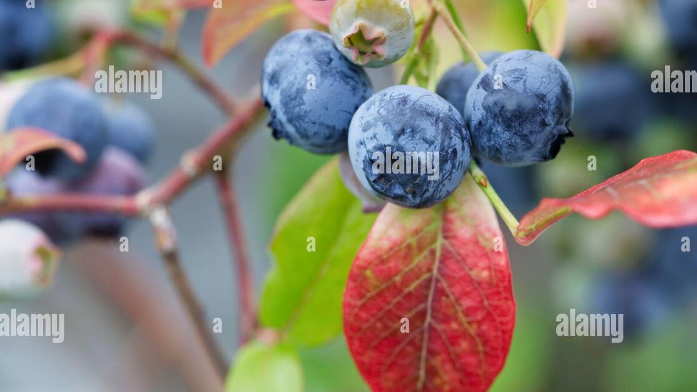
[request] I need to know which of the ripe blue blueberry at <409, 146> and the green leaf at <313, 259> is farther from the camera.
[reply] the green leaf
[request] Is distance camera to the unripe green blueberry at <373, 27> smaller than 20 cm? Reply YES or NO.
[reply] YES
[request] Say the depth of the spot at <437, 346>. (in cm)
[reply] 15.4 cm
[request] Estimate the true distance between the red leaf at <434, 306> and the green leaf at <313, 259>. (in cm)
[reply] 3.9 cm
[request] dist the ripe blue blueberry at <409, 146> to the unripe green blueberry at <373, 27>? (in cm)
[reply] 1.5 cm
